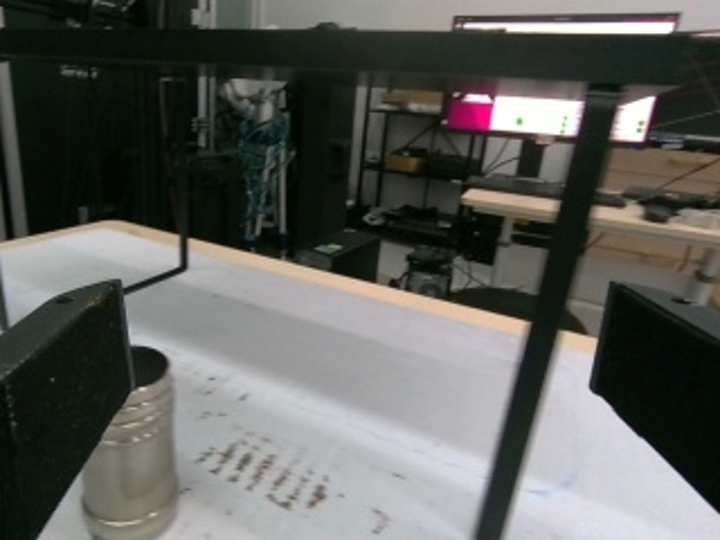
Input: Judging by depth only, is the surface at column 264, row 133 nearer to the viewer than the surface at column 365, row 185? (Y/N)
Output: Y
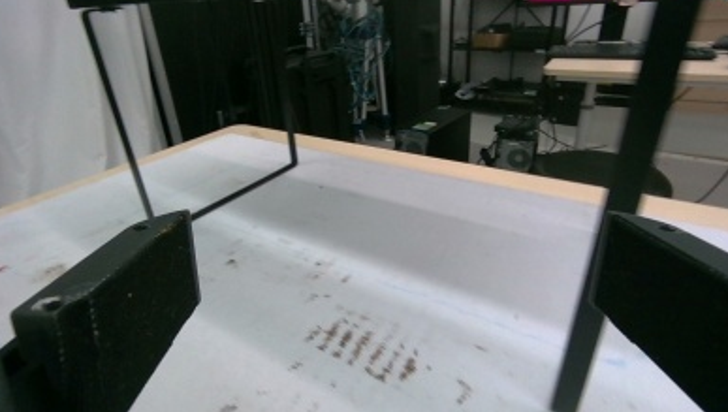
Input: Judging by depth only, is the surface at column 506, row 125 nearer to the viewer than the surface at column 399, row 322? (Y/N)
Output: N
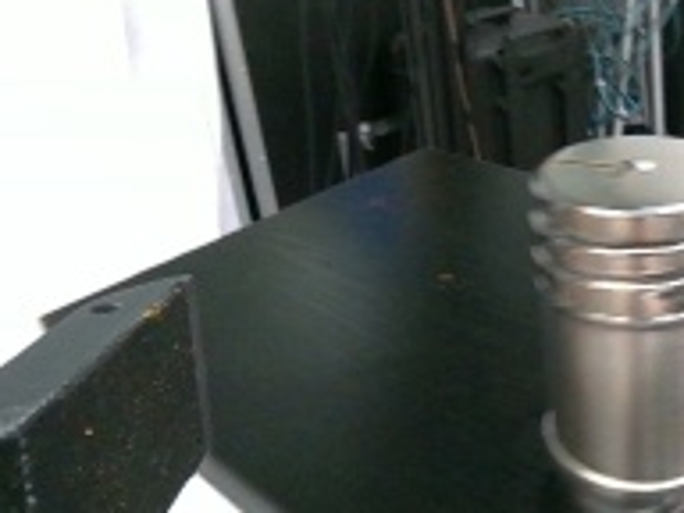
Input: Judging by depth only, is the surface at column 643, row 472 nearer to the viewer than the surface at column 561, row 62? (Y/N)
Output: Y
